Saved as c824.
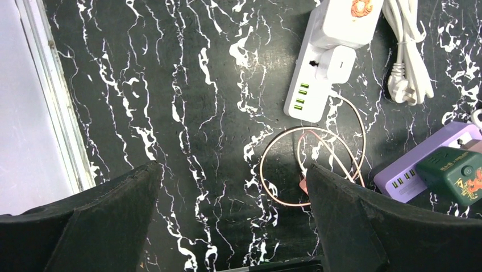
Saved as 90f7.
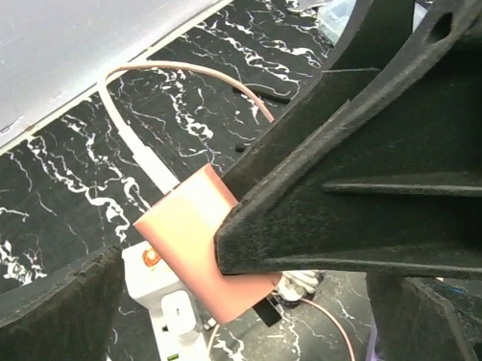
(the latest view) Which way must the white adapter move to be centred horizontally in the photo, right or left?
right

